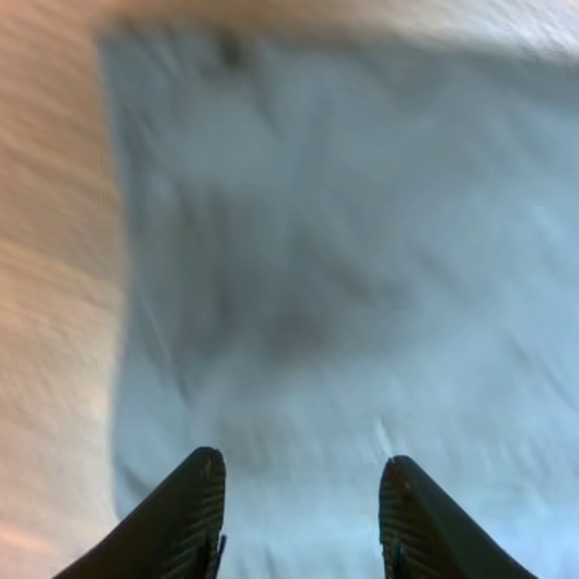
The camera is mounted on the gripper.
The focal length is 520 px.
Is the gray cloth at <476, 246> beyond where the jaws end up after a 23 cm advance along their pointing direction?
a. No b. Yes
a.

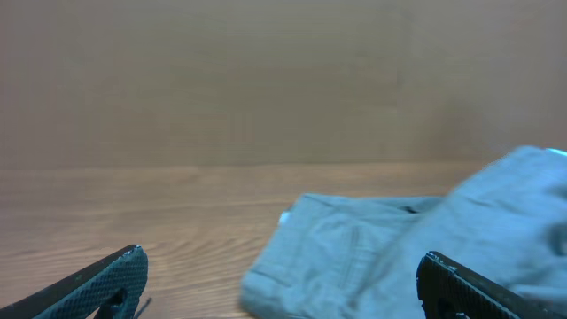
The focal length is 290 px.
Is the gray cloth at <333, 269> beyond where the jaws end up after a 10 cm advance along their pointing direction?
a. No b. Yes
b.

